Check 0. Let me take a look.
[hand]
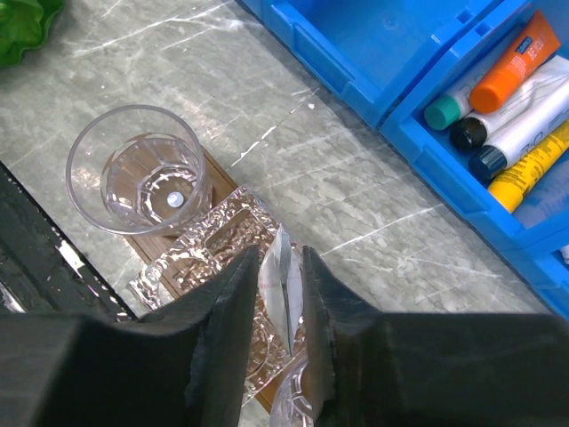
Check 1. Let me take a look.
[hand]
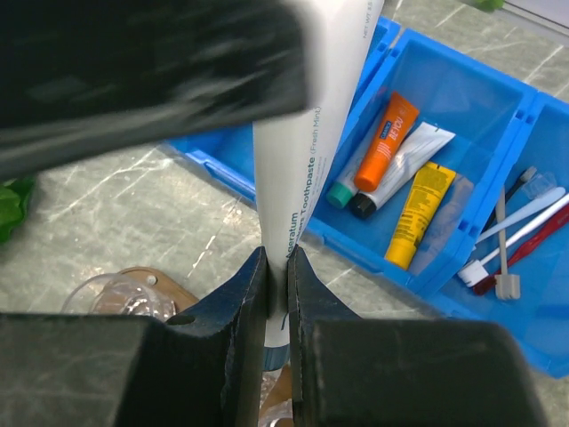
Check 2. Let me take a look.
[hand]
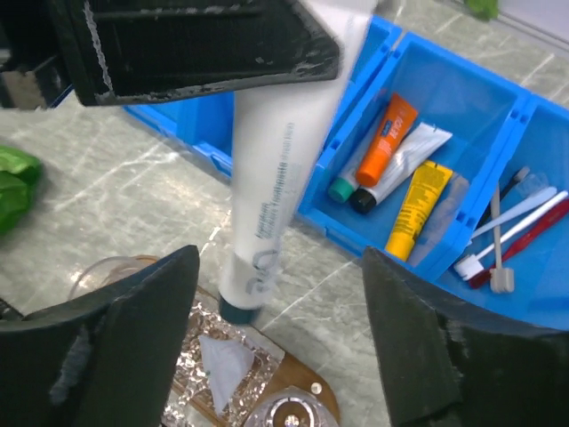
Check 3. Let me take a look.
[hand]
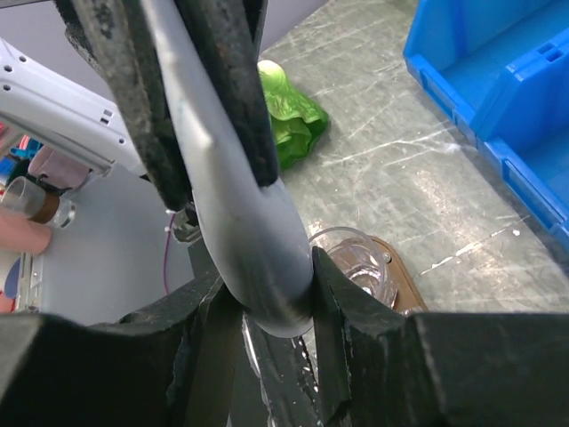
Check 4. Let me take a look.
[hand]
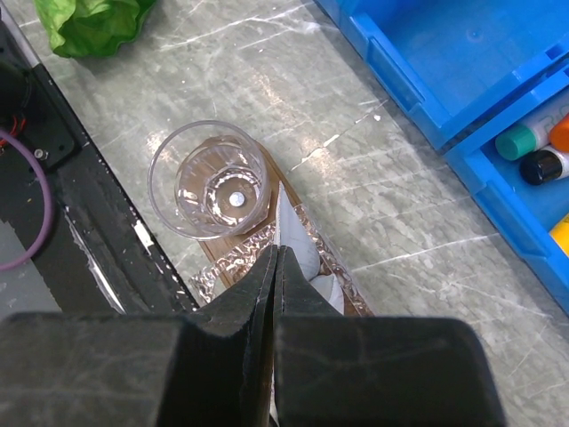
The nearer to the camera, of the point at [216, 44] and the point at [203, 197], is the point at [203, 197].
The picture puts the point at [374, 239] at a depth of 338 mm.
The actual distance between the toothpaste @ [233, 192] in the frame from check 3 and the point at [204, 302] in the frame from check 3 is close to 33 mm.
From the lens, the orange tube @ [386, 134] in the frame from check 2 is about 431 mm away.
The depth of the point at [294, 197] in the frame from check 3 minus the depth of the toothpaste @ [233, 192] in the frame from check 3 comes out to 423 mm.
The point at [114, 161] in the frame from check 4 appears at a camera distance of 373 mm.
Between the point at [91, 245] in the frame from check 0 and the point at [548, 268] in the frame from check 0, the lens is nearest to the point at [548, 268] in the frame from check 0.
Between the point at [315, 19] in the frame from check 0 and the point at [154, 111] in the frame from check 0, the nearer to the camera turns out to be the point at [154, 111] in the frame from check 0.
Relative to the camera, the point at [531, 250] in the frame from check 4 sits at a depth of 285 mm.
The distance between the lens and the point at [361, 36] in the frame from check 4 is 310 mm.
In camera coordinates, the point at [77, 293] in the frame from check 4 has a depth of 355 mm.
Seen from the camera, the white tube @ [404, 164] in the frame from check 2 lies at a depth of 443 mm.
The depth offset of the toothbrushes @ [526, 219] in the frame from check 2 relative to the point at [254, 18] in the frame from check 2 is 320 mm.
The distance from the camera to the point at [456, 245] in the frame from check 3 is 368 mm.
